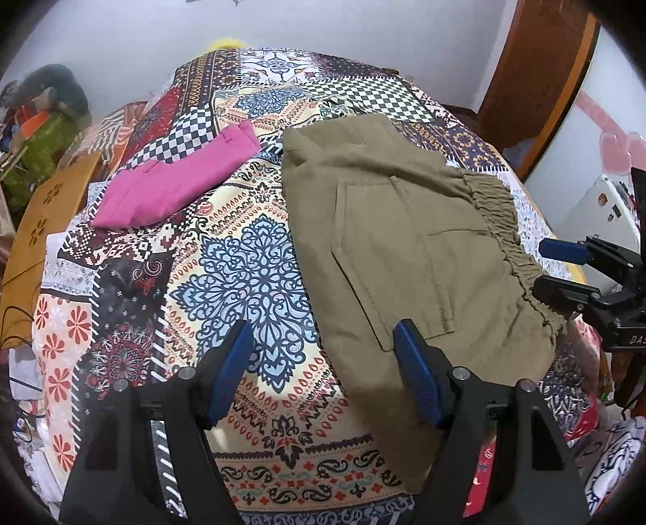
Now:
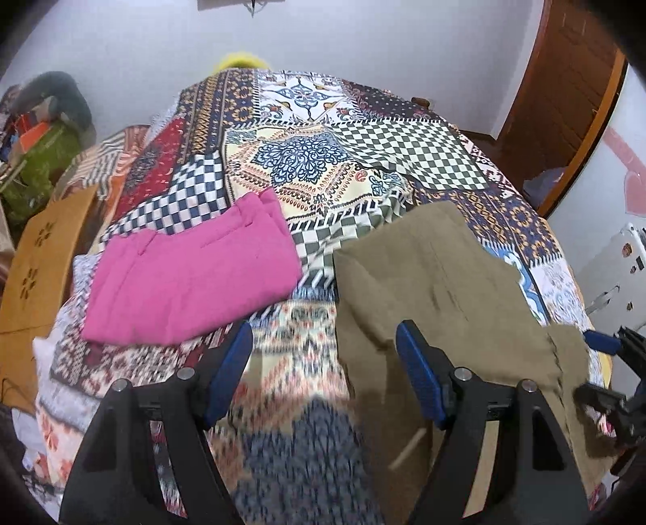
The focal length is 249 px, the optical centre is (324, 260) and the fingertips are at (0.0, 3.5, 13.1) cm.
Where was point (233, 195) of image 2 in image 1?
[219, 130]
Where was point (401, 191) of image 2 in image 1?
[343, 112]
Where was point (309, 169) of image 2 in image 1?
[275, 105]
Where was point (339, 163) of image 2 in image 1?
[297, 99]
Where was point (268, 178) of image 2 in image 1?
[245, 116]
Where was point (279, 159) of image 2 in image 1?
[254, 102]
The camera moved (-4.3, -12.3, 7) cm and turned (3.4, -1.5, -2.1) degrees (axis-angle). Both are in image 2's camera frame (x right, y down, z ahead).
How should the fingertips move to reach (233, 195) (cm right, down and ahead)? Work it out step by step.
Same point in image 1: (219, 130)
Lens distortion: too large to triangulate
Estimated depth ≈ 30.8 cm
Right of the camera ≈ -12.1 cm
Down from the camera ≈ -8.6 cm
Offset = (right, down, depth) − fingertips = (-12.1, -8.6, 30.8) − (0.0, 3.5, 13.1) = (-12.1, -12.1, 17.7) cm
Between the fingers? no
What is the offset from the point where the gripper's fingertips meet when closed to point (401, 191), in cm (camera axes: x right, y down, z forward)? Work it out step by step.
Same point in image 1: (343, 112)
Lens distortion: too large to triangulate
Estimated depth ≈ 27.2 cm
Right of the camera ≈ 9.0 cm
Down from the camera ≈ -8.0 cm
Offset = (right, down, depth) − fingertips = (9.0, -8.0, 27.2) − (0.0, 3.5, 13.1) = (9.0, -11.5, 14.1) cm
Between the fingers? no
